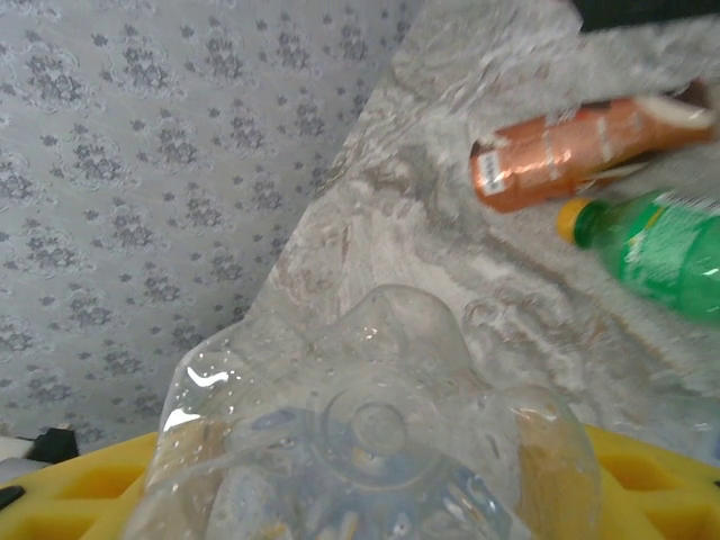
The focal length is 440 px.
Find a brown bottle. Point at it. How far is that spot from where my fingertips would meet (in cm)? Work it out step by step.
Where the fingertips would meet: at (366, 436), depth ≈ 9.3 cm
Brown bottle: at (585, 152), depth ≈ 26.2 cm
Forward = object depth − fingertip depth = 26.2 − 9.3 = 16.9 cm
Right of the fingertips ≈ 13.3 cm
Down from the fingertips ≈ -10.6 cm
Distance = √(forward² + right² + down²) = √(16.9² + 13.3² + (-10.6)²) = 24.0 cm
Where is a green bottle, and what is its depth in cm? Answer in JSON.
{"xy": [664, 253], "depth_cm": 20.4}
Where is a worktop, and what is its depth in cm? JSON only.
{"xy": [383, 225], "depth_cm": 44.9}
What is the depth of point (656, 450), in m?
0.072
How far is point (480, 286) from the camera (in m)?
0.340
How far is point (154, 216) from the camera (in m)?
0.532
